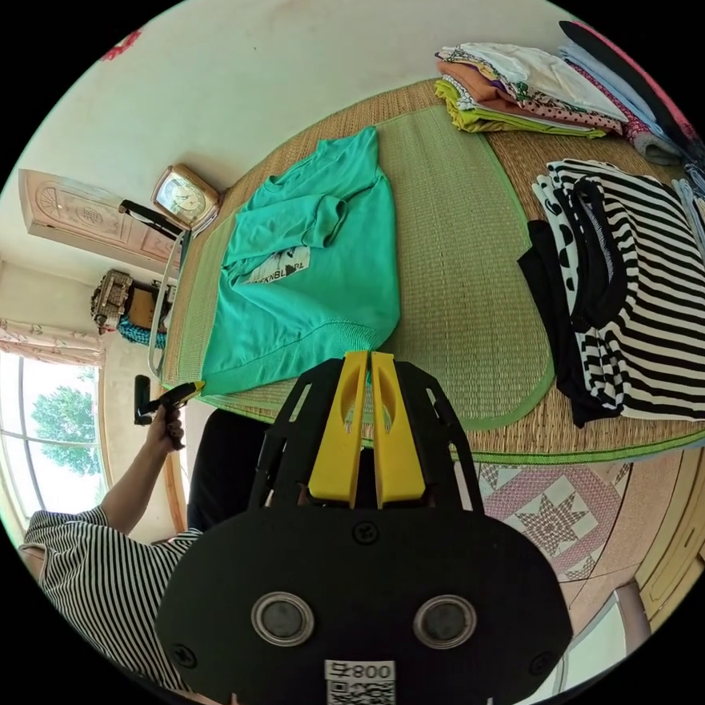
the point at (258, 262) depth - 54.2 cm.
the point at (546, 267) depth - 19.8 cm.
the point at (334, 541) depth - 4.2 cm.
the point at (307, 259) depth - 44.2 cm.
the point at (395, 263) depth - 33.0 cm.
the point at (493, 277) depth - 25.1 cm.
